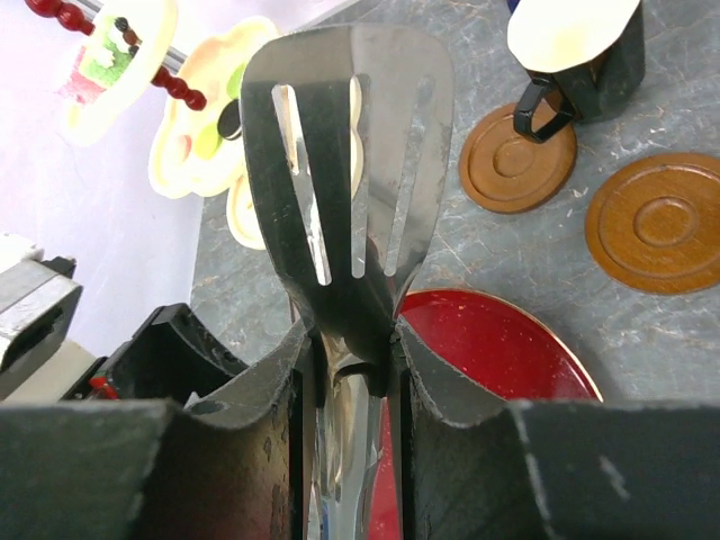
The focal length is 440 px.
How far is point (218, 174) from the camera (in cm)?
47.3
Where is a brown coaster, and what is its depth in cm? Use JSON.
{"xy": [654, 216], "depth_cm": 33.6}
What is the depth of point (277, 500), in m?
0.070
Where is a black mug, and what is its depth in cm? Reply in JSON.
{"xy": [593, 90], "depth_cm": 32.0}
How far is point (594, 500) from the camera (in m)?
0.030
